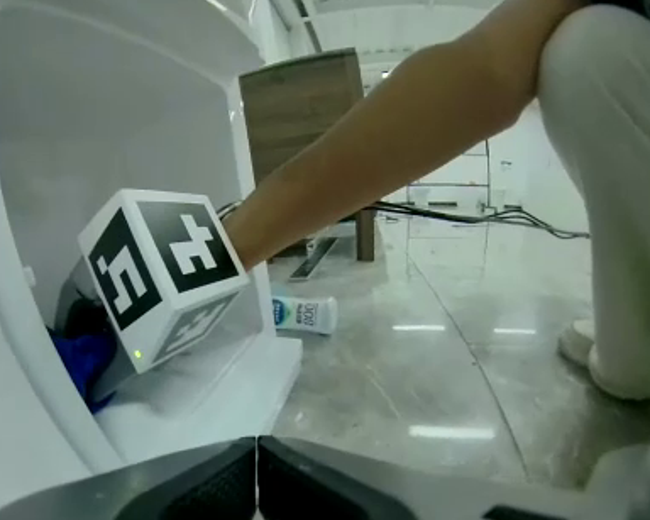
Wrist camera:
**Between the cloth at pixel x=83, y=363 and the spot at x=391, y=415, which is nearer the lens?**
The cloth at pixel x=83, y=363

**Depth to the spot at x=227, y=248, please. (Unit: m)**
0.151 metres

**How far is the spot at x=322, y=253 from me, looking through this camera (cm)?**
117.2 centimetres

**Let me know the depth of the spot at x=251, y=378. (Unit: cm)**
25.1 centimetres

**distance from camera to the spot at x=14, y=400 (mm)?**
38 millimetres

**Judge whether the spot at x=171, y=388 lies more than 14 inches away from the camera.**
No

